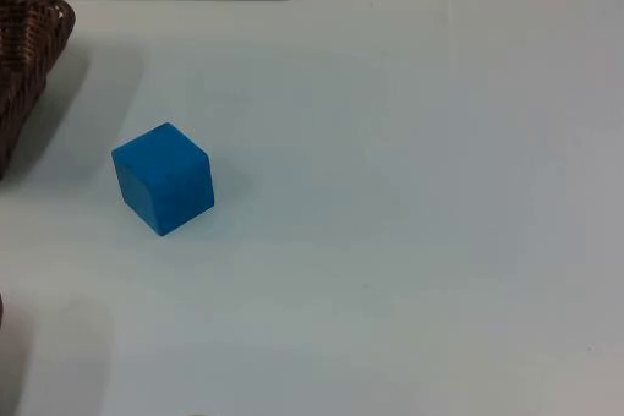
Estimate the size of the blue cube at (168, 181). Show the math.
Physical size: about 6.8 cm
Edges: (143, 133), (188, 220)
Size in the image = sqrt((188 - 143)^2 + (220 - 133)^2) = 98 px
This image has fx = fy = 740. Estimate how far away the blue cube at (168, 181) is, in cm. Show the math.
Depth = focal length * physical size / size in the image = 740 * 6.8 / 98 = 51.3 cm
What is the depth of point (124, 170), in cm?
51.0
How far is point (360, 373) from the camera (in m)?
0.444
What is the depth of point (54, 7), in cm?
60.2
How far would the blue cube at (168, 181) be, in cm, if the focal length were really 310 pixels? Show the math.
Depth = focal length * physical size / size in the image = 310 * 6.8 / 98 = 21.5 cm
